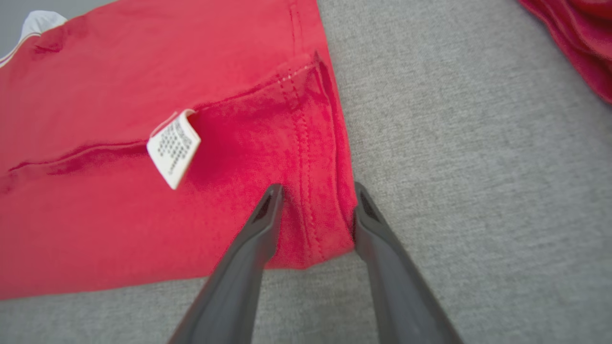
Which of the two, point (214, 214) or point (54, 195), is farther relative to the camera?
point (54, 195)

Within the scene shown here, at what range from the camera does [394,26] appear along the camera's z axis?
0.126m

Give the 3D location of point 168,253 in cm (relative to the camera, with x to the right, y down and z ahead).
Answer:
(-6.4, 3.9, 10.9)

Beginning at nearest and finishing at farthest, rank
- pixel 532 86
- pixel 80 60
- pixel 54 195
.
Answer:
pixel 532 86
pixel 54 195
pixel 80 60

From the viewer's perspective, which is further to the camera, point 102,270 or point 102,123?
point 102,123

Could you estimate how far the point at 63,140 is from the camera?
149mm

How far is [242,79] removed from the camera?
5.22 inches

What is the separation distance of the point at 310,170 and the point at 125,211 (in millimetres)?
99

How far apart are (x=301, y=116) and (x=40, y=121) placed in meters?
0.203

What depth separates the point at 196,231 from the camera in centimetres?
10.9

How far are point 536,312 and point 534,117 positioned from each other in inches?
2.95

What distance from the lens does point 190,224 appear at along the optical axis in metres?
0.111

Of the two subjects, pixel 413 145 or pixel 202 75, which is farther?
pixel 202 75

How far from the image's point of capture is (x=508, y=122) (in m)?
0.096

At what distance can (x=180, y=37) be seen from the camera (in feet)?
0.542

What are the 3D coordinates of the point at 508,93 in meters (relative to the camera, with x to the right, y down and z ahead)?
(0.089, -0.034, 0.100)

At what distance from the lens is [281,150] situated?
111 millimetres

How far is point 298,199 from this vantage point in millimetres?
103

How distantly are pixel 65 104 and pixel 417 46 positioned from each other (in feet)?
0.785

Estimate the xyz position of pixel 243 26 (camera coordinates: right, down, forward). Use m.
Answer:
(-0.040, -0.094, 0.153)

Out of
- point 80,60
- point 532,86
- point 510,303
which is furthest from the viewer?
point 80,60

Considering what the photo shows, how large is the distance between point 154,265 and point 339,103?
0.376 feet

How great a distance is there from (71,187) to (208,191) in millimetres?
91
